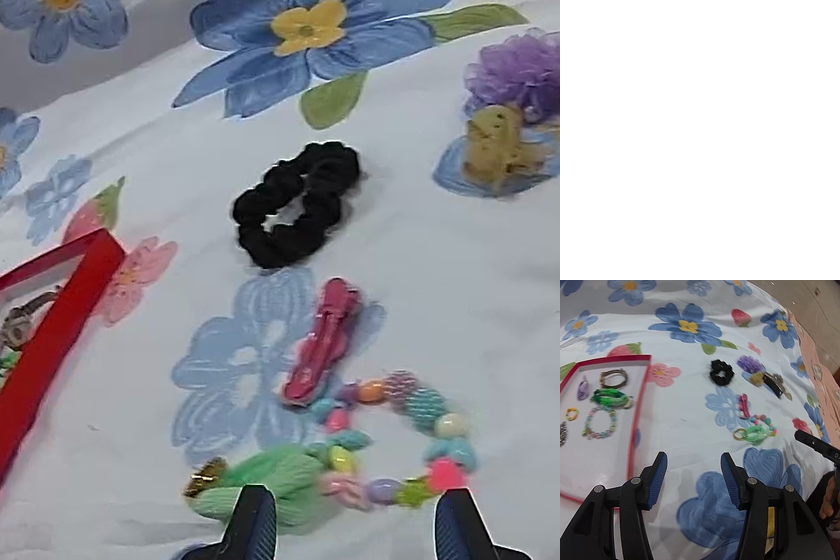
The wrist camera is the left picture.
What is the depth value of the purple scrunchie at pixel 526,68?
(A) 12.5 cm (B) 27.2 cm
(B)
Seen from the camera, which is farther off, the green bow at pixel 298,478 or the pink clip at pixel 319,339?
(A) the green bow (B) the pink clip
(B)
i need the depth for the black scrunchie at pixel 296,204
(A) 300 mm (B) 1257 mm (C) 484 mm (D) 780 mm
(A)
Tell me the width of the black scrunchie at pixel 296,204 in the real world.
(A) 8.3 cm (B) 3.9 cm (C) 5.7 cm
(A)
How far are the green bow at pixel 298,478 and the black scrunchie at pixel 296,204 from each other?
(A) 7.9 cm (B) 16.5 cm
(B)
